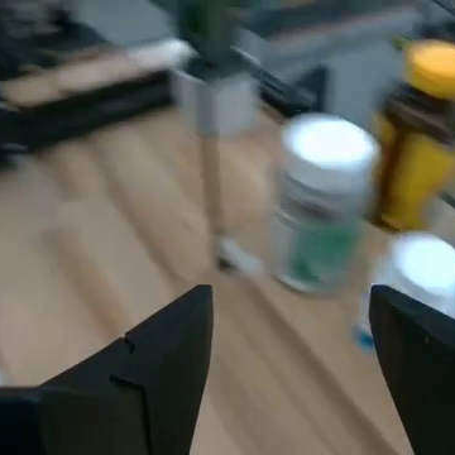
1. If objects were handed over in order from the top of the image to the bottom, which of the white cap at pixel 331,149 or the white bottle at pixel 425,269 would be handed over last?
the white bottle
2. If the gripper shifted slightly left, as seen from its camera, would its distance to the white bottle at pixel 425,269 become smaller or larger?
larger
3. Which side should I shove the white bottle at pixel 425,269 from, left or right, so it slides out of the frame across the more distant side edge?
right
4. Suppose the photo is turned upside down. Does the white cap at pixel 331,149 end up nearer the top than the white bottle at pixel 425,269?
no
